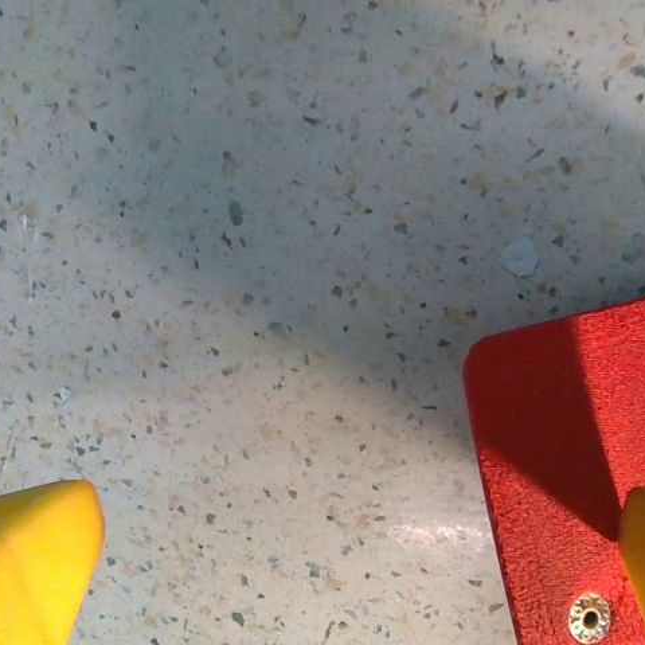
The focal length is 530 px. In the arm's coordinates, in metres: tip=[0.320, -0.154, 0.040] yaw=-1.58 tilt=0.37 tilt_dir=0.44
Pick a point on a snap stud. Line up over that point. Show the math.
Snap stud: at (582, 617)
Where the gripper would land: (380, 451)
Error right in the picture ≈ 0.041 m
Error up in the picture ≈ -0.021 m
Picture right, in the arm's axes = (cos(yaw), sin(yaw)) = (cos(-1.58), sin(-1.58)) = (-0.009, -1.000)
Picture up, in the arm's axes = (-sin(yaw), cos(yaw)) = (1.000, -0.009)
Move = error right * picture right + error up * picture up = 0.041 * (-0.009, -1.000) + (-0.021) * (1.000, -0.009) = (-0.021, -0.041) m
Target = tip + move = (0.320, -0.154) + (-0.021, -0.041) = (0.299, -0.195) m
Length of the move = sqrt((-0.021)^2 + (-0.041)^2) = 0.046 m
Lined up before moving (within 0.02 m)? 0.046 >= 0.02, so no
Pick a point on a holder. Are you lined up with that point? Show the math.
Holder: at (620, 403)
Where the gripper would land: (380, 451)
Error right in the picture ≈ 0.046 m
Error up in the picture ≈ 0.019 m
Picture right, in the arm's axes = (cos(yaw), sin(yaw)) = (cos(-1.58), sin(-1.58)) = (-0.009, -1.000)
Picture up, in the arm's axes = (-sin(yaw), cos(yaw)) = (1.000, -0.009)
Move = error right * picture right + error up * picture up = 0.046 * (-0.009, -1.000) + 0.019 * (1.000, -0.009) = (0.019, -0.046) m
Target = tip + move = (0.320, -0.154) + (0.019, -0.046) = (0.339, -0.200) m
Length of the move = sqrt(0.019^2 + (-0.046)^2) = 0.050 m
Lined up (within 0.02 m)? 0.050 >= 0.02, so no
